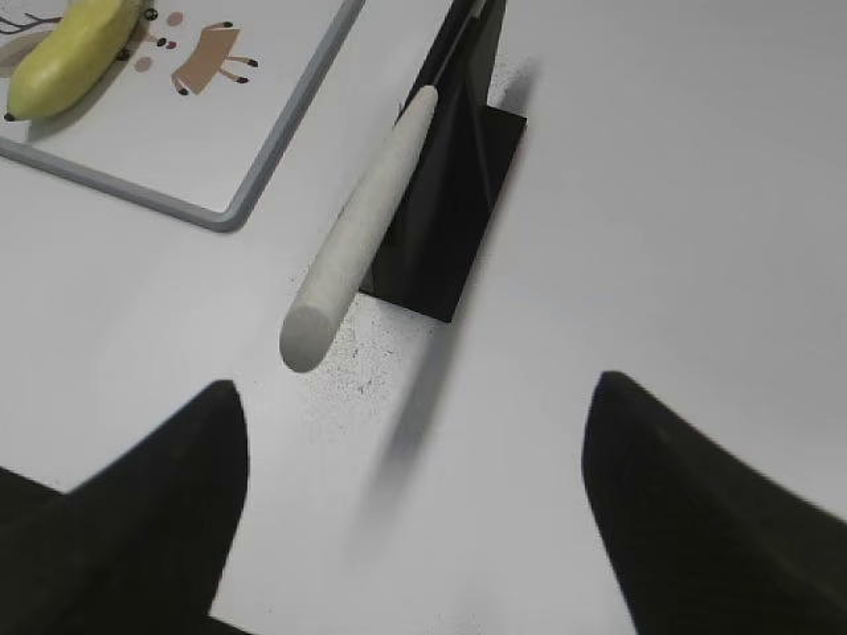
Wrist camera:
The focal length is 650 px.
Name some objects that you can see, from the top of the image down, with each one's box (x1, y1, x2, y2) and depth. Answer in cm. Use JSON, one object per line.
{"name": "yellow banana", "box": [5, 0, 143, 120], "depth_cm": 40.0}
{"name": "white tray", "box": [0, 0, 364, 232], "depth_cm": 42.1}
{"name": "black metal stand", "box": [361, 0, 525, 321], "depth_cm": 38.3}
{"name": "white cylindrical stick", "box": [279, 86, 438, 372], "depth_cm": 22.4}

